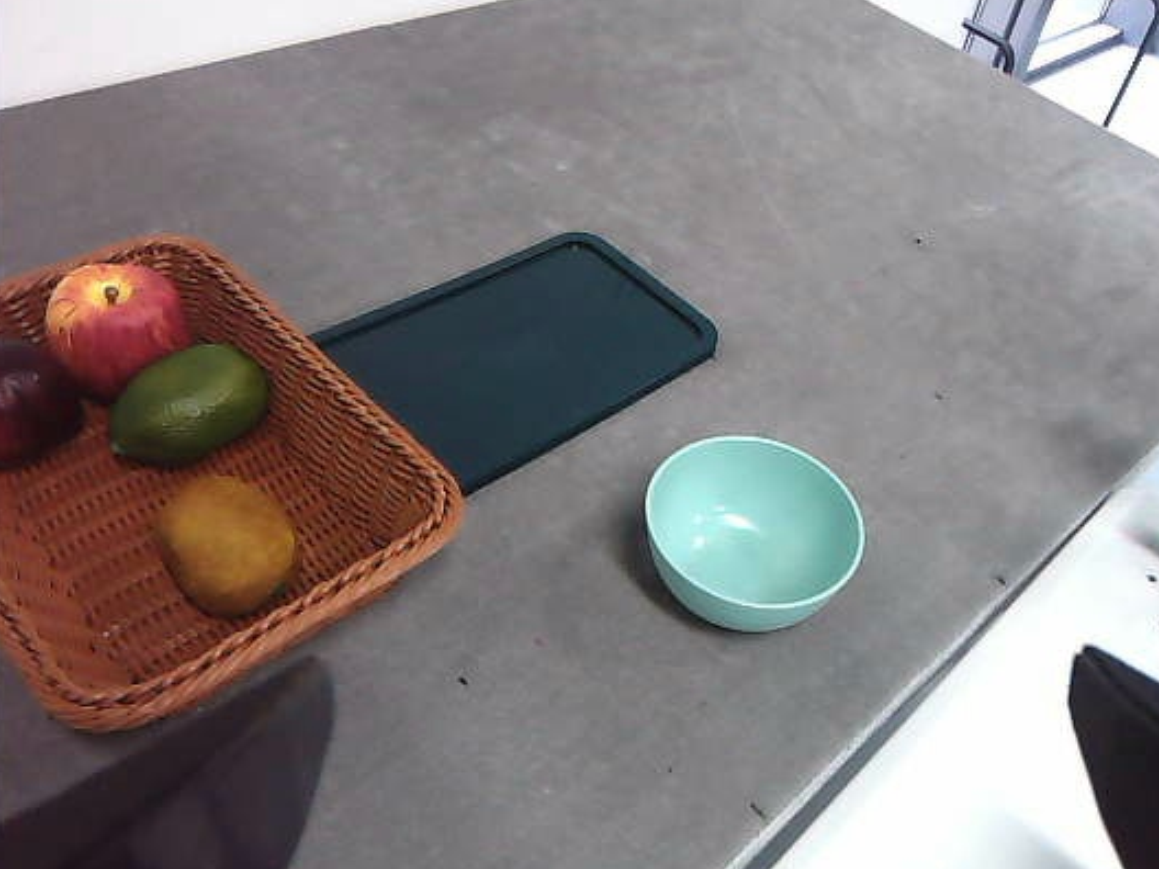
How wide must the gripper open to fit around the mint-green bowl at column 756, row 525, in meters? 0.120 meters
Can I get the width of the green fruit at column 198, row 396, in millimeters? 55 millimeters
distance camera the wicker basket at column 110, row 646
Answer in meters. 0.473 meters
